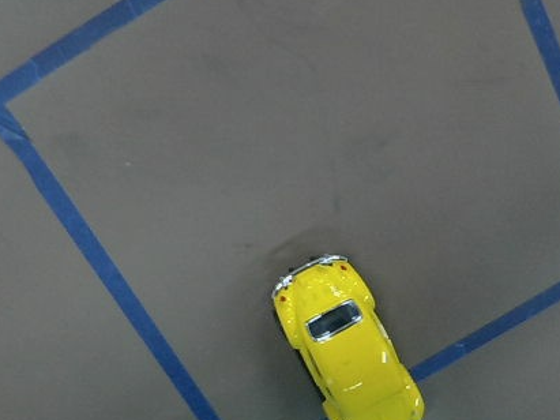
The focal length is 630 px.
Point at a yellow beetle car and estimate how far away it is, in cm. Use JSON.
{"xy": [323, 302], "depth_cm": 29.7}
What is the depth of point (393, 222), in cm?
31.9
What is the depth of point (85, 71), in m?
0.286
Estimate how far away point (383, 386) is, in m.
0.298
